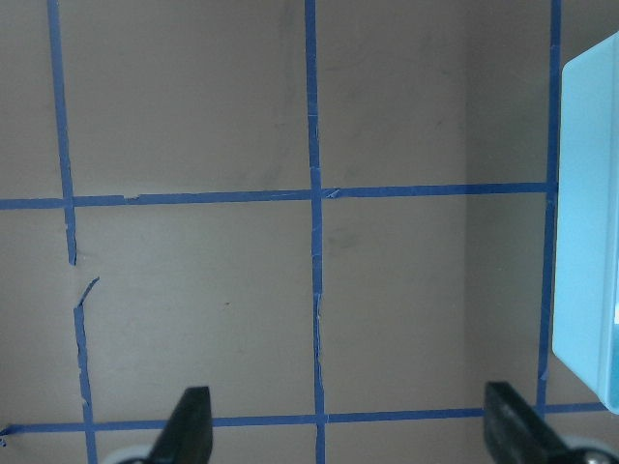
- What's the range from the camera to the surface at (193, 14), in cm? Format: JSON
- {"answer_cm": 42.3}
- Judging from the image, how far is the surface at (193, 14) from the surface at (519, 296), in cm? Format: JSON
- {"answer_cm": 43.1}
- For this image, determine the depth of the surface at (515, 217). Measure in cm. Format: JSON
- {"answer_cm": 45.6}
